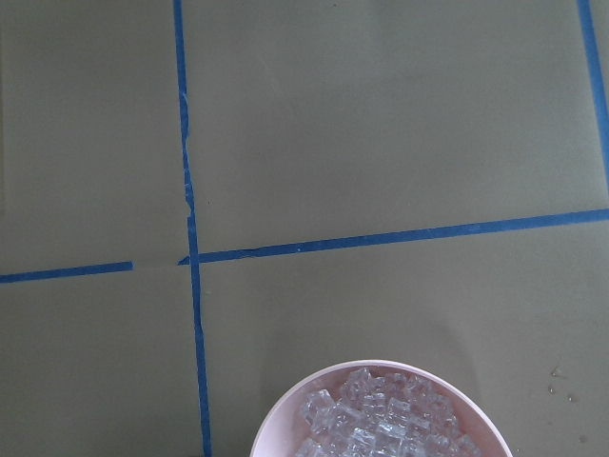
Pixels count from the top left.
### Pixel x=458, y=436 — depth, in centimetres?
36.9 cm

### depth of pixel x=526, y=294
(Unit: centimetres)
39.9 cm

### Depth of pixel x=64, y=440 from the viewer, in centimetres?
48.4 cm

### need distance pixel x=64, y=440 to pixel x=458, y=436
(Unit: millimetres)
415 mm

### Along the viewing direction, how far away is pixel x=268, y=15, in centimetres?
46.8 cm

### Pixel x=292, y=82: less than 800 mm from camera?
yep

